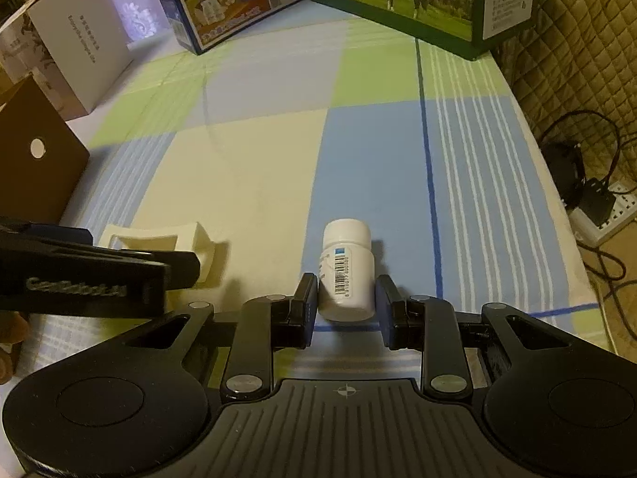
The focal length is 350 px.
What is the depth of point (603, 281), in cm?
44.1
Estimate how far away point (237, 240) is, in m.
0.215
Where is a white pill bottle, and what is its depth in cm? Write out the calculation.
Pixel: (346, 274)
Edges: (346, 218), (346, 322)
Span in the image = 322 - 218 = 104 px
True span: about 4.4 cm
Distance = focal length * true span / span in the image = 350 * 4.4 / 104 = 14.8 cm
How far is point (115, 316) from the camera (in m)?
0.095
